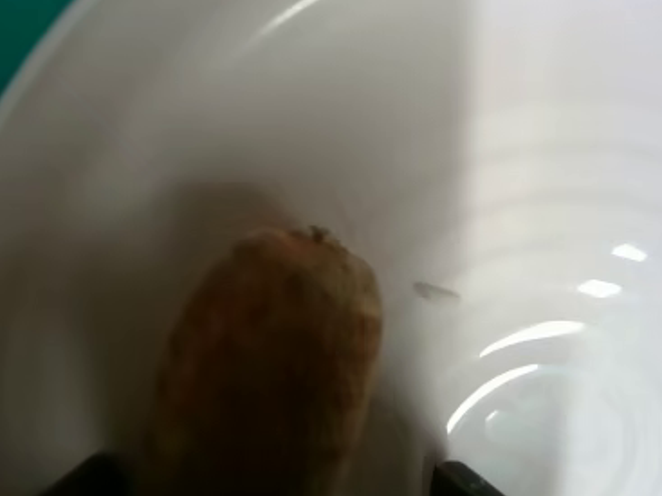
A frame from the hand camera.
Camera distance of the spot at pixel (493, 287)? -> 88 mm
does the camera sit more than 38 mm from the spot at pixel (181, 13) -> Yes
Tell me the distance from the viewpoint to the spot at pixel (92, 368). -> 79 mm
Estimate, in the real 3D scene, the distance from the spot at pixel (661, 170) to the spot at pixel (181, 13). -> 68 mm
